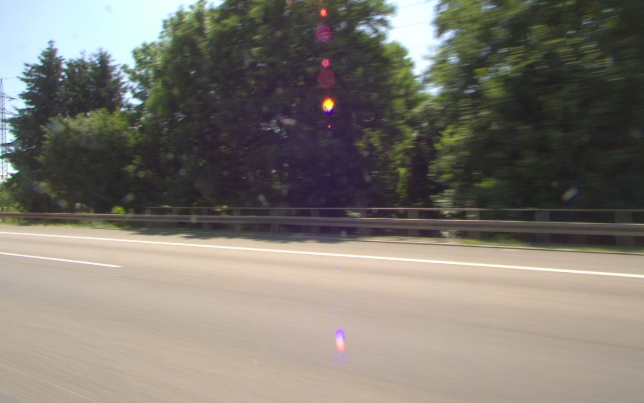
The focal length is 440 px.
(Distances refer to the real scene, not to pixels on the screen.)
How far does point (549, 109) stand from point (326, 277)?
32.8 ft

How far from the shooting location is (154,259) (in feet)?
37.3

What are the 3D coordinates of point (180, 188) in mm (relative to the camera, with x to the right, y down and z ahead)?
(-8366, -735, 26221)

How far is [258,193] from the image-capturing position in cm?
2402

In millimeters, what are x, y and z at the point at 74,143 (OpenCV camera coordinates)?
(-16411, -3659, 29461)

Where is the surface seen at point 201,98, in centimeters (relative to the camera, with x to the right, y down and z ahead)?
(-723, -595, 2647)

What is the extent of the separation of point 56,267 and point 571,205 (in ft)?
49.7

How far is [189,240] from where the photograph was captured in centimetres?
1671

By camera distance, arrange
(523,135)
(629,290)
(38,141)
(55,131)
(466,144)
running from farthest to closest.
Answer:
(38,141)
(55,131)
(466,144)
(523,135)
(629,290)

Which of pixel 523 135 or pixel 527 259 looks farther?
pixel 523 135

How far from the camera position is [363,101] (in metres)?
27.2

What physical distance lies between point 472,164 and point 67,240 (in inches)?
621

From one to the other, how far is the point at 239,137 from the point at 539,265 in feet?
69.7

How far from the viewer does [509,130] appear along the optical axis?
15.2 metres

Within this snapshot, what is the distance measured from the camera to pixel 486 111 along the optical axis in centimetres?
1607

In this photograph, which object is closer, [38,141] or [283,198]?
[283,198]

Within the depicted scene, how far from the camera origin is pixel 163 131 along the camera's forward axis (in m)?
29.7

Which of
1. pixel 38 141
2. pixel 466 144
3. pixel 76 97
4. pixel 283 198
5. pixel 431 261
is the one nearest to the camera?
pixel 431 261

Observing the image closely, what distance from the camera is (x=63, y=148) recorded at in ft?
96.9

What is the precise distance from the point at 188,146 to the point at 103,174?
221 inches

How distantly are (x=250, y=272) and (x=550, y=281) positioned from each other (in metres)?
5.82

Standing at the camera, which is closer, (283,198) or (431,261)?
(431,261)

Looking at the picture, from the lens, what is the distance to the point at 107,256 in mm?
12055
